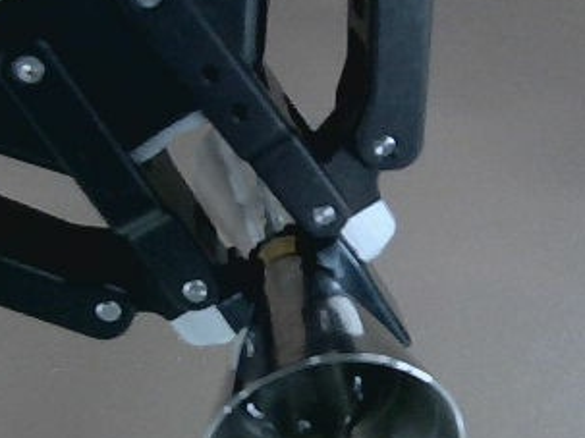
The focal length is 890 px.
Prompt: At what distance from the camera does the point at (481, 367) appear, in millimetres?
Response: 415 mm

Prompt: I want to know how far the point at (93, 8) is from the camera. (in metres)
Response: 0.165 m

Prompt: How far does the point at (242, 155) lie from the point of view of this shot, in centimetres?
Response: 18.0 cm

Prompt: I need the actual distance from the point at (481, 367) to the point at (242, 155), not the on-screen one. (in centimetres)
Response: 26.9 cm

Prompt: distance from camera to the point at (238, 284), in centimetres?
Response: 20.3 cm

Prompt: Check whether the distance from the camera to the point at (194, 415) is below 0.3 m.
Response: nope

